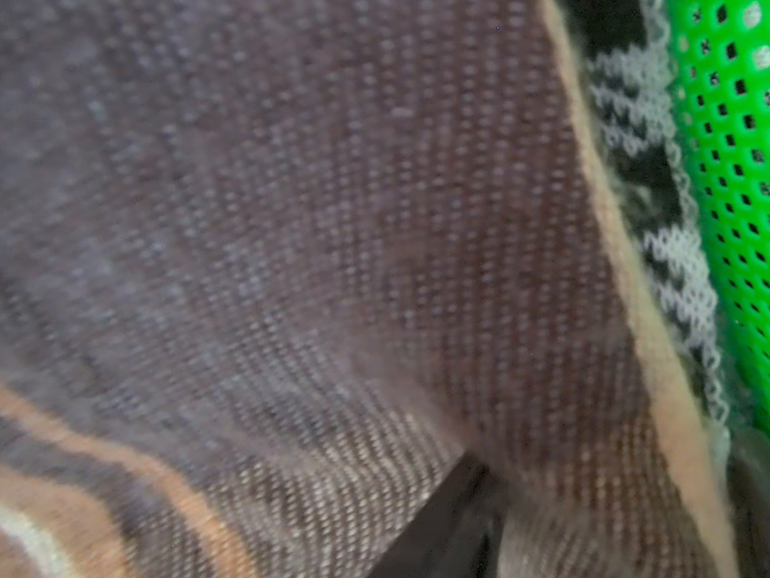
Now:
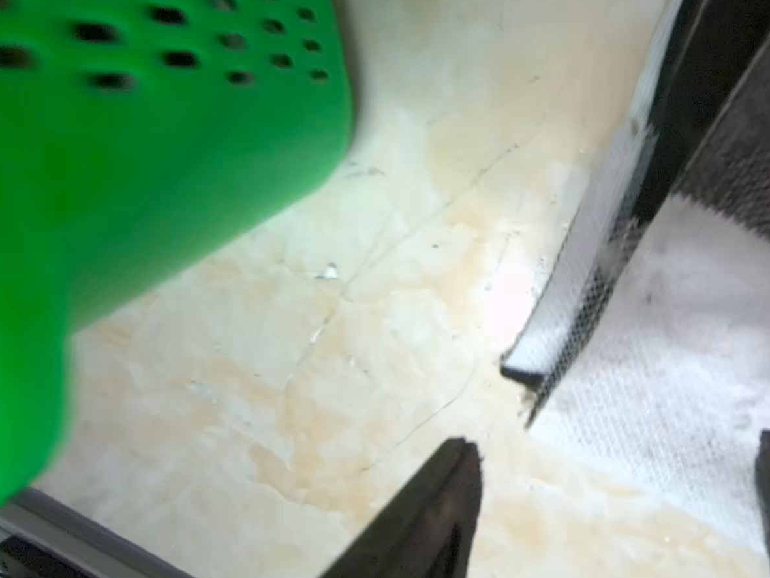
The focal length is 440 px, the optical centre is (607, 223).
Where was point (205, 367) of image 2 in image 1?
out of view
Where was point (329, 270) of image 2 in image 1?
out of view
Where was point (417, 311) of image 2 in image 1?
out of view
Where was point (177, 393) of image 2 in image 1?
out of view
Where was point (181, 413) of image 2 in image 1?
out of view
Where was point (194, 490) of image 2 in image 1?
out of view
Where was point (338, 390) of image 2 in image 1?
out of view
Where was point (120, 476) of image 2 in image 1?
out of view
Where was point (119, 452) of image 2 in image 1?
out of view
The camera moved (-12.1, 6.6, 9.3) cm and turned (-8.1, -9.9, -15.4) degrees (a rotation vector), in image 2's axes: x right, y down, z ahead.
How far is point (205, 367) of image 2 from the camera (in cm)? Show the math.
Match in image 1: out of view, so can't triangulate
Depth: about 20.2 cm
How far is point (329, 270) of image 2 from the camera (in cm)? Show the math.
Match in image 1: out of view, so can't triangulate
Depth: about 16.7 cm
